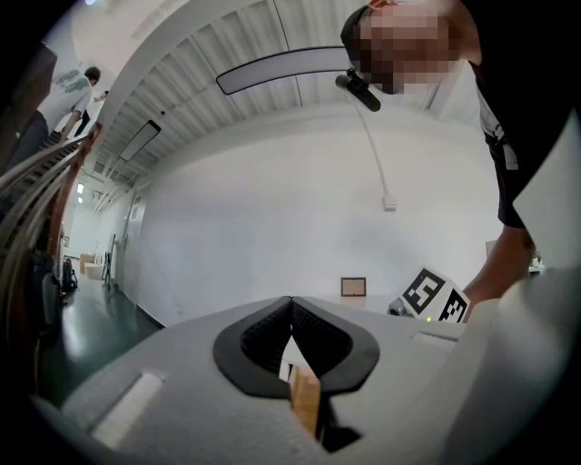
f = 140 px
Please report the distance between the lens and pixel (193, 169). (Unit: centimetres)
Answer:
148.6 centimetres
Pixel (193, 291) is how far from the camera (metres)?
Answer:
1.062 metres
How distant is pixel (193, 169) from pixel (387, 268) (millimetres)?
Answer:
2277 millimetres
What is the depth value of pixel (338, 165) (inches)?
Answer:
39.8 inches
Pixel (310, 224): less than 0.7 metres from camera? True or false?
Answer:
false
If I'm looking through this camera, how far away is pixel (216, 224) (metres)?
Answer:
1.156 metres
